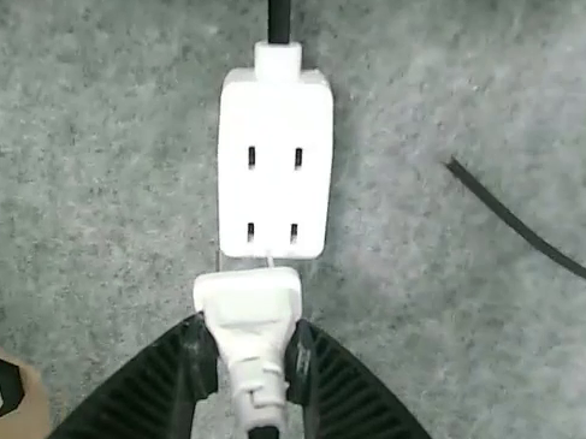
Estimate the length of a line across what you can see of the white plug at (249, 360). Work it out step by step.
Actual size ≈ 3.6 cm
Opposite edges: (246, 269), (252, 429)
Apparent size = √((252 − 246)² + (429 − 269)²) = 160 px
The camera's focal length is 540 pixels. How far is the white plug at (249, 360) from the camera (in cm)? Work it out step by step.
Depth = focal length × actual size ÷ apparent size = 540 × 3.6 ÷ 160 = 12.2 cm
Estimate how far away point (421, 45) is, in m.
0.151
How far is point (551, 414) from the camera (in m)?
0.206
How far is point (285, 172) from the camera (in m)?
0.141
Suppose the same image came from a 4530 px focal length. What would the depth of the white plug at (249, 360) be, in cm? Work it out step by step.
Depth = focal length × actual size ÷ apparent size = 4530 × 3.6 ÷ 160 = 101.9 cm
